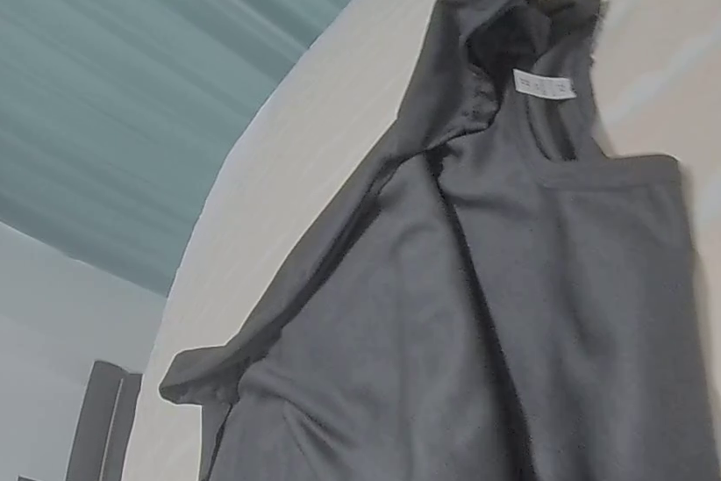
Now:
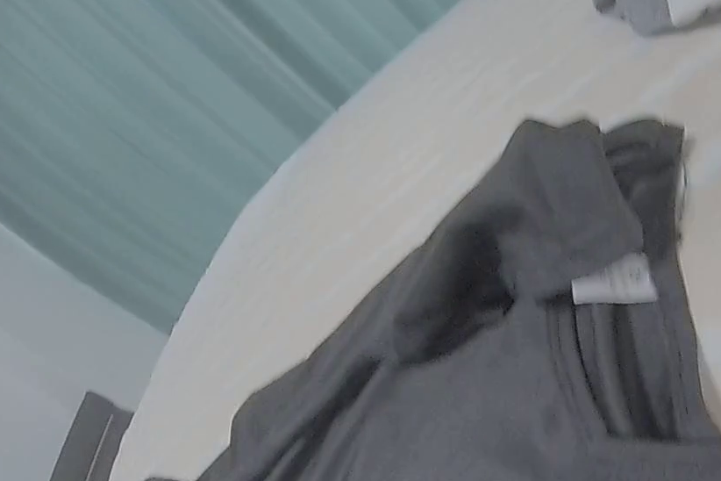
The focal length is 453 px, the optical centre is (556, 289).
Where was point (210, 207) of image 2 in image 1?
[197, 164]
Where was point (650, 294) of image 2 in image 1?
[570, 94]
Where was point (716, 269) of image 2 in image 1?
[615, 73]
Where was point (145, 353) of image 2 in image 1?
[150, 312]
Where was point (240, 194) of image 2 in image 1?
[224, 147]
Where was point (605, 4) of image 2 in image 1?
out of view
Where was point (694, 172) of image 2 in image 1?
[606, 22]
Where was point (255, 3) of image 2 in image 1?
out of view
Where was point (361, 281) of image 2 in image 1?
[361, 159]
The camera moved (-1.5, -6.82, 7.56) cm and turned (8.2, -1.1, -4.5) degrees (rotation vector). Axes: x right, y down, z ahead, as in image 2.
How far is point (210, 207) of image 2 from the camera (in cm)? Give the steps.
In image 1: (197, 164)
Lens distortion: too large to triangulate
Depth ≈ 155.7 cm
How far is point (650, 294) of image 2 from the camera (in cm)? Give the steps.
In image 1: (570, 94)
Lens distortion: too large to triangulate
Depth ≈ 16.1 cm
